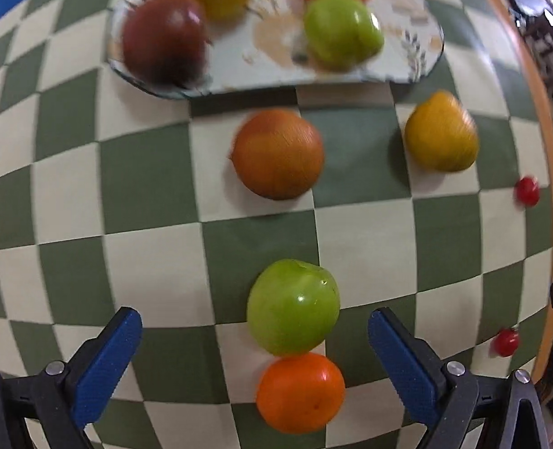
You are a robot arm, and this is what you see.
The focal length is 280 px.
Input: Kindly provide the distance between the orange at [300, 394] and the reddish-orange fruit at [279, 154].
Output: Straight line: 145 mm.
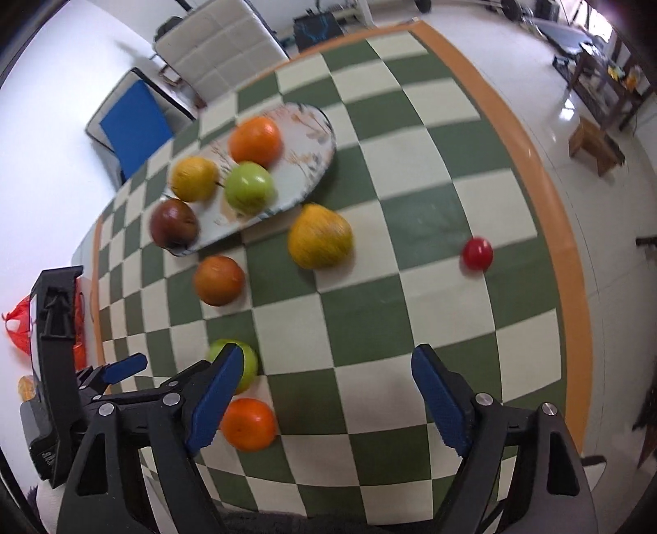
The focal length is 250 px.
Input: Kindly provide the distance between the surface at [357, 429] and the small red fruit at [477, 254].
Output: Straight line: 203 mm.
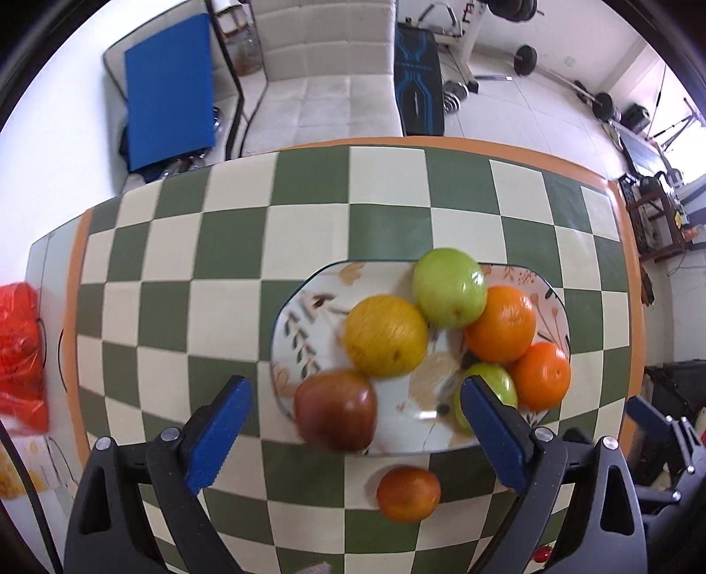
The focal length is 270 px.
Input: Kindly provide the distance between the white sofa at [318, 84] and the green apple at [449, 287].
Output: Straight line: 820 mm.
